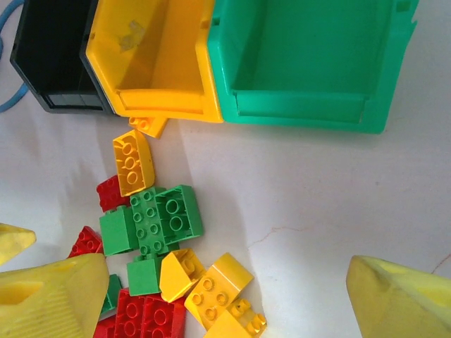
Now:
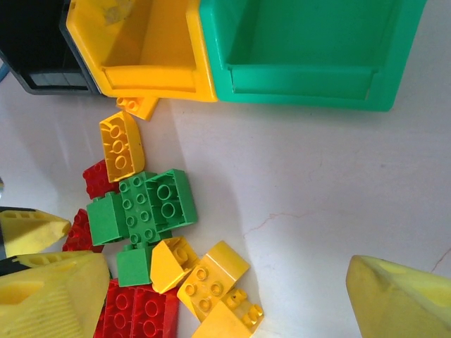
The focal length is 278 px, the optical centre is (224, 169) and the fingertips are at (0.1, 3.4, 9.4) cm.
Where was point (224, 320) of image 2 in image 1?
[229, 329]
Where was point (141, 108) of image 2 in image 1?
[151, 127]
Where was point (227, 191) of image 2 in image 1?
[232, 206]
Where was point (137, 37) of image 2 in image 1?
[148, 62]
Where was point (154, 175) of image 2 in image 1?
[163, 190]
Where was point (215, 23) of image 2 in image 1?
[221, 54]
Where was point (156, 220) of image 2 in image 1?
[165, 232]
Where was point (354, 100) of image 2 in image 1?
[349, 123]
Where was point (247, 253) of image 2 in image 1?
[251, 265]
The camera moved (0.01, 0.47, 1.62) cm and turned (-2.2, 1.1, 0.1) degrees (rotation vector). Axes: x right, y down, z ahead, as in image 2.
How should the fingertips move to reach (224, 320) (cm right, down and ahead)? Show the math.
Same point in image 1: (229, 329)
Lens distortion: small
Without the rotation = (229, 329) rotated by (2.2, -1.1, -0.1) degrees = (224, 315)
Shift in y = 315 − 320 = -5 px, too small to triangulate
Depth by eye ≈ 19.4 cm
Right of the camera ≈ 0.0 cm
Down from the camera ≈ 10.7 cm
Offset = (right, down, depth) − fingertips = (0.0, 10.7, 19.4) − (0.1, 3.4, 9.4) = (-0.1, 7.3, 10.0) cm
Is that point where the fingertips would close? no
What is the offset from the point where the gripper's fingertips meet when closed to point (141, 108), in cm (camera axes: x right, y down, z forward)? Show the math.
Same point in image 1: (151, 127)
Lens distortion: small
Without the rotation = (151, 127) rotated by (2.2, -1.1, -0.1) degrees = (145, 116)
Shift in y = 116 − 108 = 8 px, too small to triangulate
Depth by eye ≈ 26.3 cm
Right of the camera = (x − centre x) × depth ÷ focal length = (141 − 224) × 26.3 ÷ 278 = -7.9 cm
Down from the camera = (y − centre y) × depth ÷ focal length = (108 − 169) × 26.3 ÷ 278 = -5.8 cm
Offset = (right, down, depth) − fingertips = (-7.9, -5.8, 26.3) − (0.1, 3.4, 9.4) = (-8.0, -9.2, 16.9) cm
Is that point where the fingertips would close? no
